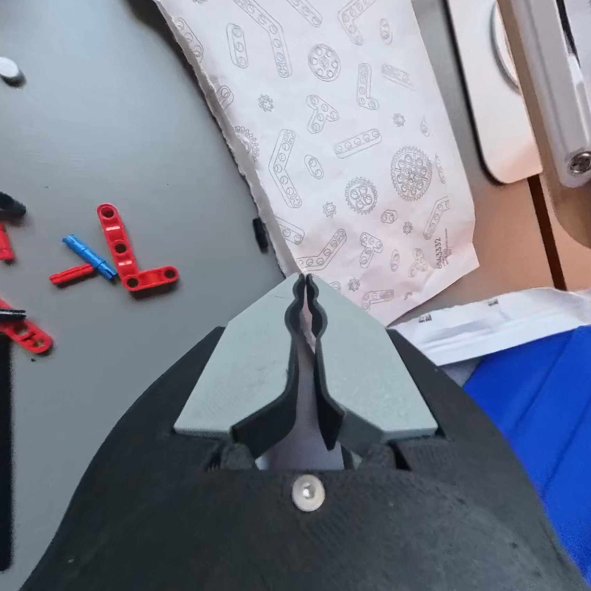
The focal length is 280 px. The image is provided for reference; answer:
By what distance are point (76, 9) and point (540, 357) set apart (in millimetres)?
328

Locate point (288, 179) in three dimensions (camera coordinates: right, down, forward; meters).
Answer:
(-0.003, -0.062, 0.152)

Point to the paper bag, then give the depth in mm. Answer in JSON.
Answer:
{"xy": [334, 115], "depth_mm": 160}

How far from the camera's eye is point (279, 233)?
0.152 m

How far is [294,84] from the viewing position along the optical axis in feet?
0.500

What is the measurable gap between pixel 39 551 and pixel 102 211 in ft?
0.487

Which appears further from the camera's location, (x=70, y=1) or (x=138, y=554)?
(x=70, y=1)

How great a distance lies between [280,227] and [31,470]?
6.08 inches

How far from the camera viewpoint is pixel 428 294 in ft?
0.636

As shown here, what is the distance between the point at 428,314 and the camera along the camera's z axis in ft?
0.653

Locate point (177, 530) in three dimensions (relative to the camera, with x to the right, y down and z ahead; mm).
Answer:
(-19, 38, 45)

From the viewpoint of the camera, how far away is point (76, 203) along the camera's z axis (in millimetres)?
129

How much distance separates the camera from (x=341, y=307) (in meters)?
0.107

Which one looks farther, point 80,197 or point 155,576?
point 80,197

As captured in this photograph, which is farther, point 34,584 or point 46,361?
point 46,361

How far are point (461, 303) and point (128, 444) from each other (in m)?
0.233

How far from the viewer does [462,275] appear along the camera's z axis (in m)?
0.207

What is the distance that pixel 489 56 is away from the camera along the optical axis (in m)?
0.229
